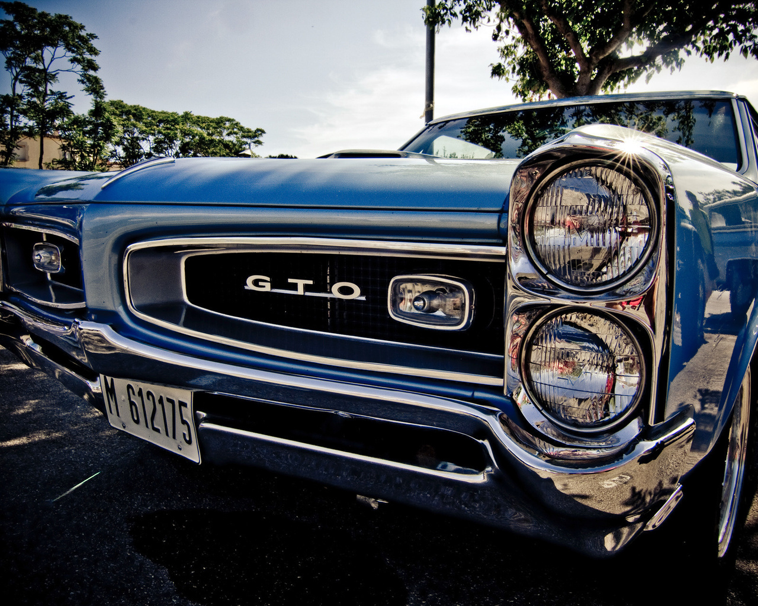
the headlight lens at x=590, y=226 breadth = 15 cm.
straight-line distance the car hood at x=294, y=184 to the headlight lens at x=590, y=226 = 49 cm.
